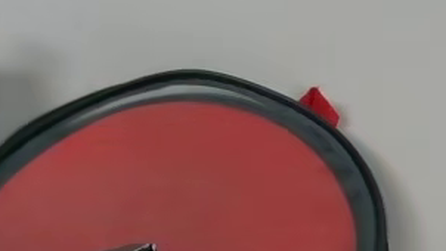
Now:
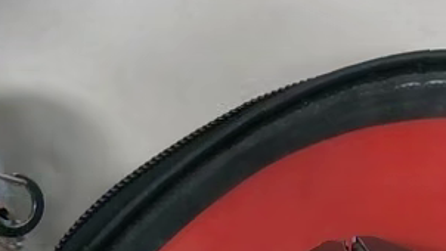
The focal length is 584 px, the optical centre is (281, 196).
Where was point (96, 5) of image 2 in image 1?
[4, 36]
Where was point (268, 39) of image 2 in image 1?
[99, 68]
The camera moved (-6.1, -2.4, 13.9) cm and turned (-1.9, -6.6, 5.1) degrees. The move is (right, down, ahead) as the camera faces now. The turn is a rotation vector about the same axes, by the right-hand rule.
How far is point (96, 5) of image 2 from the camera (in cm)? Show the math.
In image 1: (4, 36)
Lens distortion: small
With the camera's turn undone = (4, 36) rotated by (1.9, 6.6, -5.1) degrees = (67, 45)
Parallax in y = 45 - 5 = 40 px
Pixels from centre = 45 - 196 = -151 px
Depth = (focal length * move down - pixels from centre * move ahead) / parallax = (584 * (-2.4) - (-151) * 13.9) / 40 = (-1401.6 - (-2098.9)) / 40 = 697.3 / 40 = 17.4 cm
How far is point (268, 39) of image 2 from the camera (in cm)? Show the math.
In image 1: (99, 68)
Lens distortion: small
With the camera's turn undone = (99, 68) rotated by (1.9, 6.6, -5.1) degrees = (158, 65)
Parallax in x = 158 - 268 = -110 px
Pixels from centre = 158 - 281 = -123 px
Depth = (focal length * move right - pixels from centre * move ahead) / parallax = (584 * (-6.1) - (-123) * 13.9) / (-110) = (-3562.4 - (-1709.7)) / (-110) = -1852.7 / (-110) = 16.8 cm
